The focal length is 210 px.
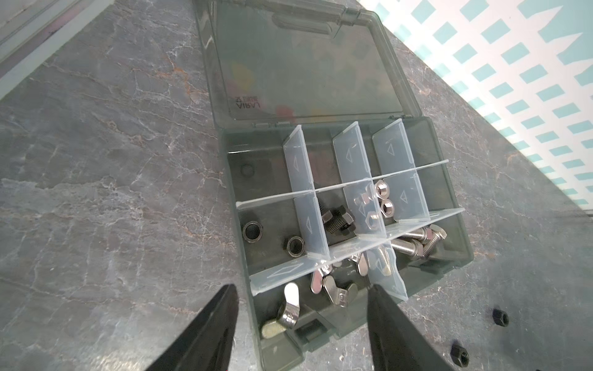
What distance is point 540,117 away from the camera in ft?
1.51

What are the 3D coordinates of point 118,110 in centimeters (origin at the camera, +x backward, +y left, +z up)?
(-20.1, 17.6, 6.2)

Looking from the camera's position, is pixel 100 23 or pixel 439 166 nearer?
pixel 100 23

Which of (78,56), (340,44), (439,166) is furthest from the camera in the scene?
(340,44)

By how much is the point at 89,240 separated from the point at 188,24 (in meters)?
0.23

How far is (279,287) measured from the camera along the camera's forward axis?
8.67 inches

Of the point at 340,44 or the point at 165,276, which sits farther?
the point at 340,44

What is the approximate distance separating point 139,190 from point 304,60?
0.830 feet

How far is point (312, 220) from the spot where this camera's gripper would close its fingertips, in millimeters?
116

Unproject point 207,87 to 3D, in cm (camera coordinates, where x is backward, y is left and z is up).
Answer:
(-23.7, 10.7, 9.8)

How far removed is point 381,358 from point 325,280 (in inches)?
6.36

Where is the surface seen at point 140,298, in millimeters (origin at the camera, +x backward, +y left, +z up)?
(-178, 138, -96)

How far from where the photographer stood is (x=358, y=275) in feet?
0.84

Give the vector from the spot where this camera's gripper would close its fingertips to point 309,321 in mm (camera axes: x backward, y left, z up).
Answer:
(-119, -10, -86)

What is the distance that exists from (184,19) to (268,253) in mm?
273

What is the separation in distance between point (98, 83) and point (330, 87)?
0.27 m

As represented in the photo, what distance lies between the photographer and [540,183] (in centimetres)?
51.2

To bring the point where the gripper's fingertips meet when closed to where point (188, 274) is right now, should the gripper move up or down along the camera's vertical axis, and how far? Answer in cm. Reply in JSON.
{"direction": "down", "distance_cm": 3.3}

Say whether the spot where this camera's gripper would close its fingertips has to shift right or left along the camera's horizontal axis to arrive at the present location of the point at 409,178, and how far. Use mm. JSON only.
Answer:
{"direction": "right", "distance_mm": 141}

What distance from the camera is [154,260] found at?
0.19 meters

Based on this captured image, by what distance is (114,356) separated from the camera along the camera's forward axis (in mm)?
165

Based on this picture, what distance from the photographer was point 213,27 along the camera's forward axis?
0.25 metres

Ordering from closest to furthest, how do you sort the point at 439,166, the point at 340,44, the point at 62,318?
1. the point at 62,318
2. the point at 439,166
3. the point at 340,44

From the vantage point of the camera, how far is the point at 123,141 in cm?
19.7

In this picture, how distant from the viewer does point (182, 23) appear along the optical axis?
242mm

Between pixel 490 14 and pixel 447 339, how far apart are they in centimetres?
49.9

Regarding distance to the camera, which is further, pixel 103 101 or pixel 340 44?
pixel 340 44
